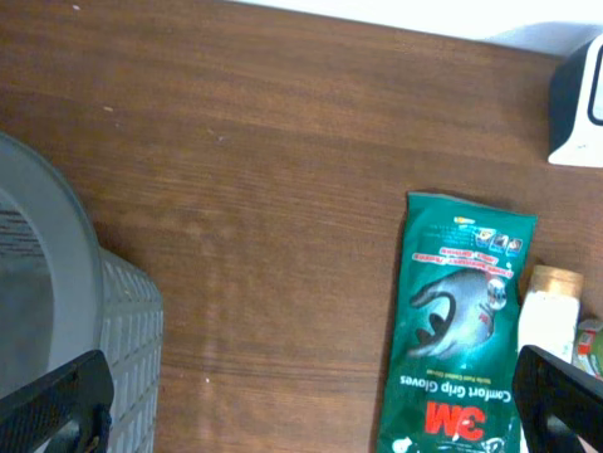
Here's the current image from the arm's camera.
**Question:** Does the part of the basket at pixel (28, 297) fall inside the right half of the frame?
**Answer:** no

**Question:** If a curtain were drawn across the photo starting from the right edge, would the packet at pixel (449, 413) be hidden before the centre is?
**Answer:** yes

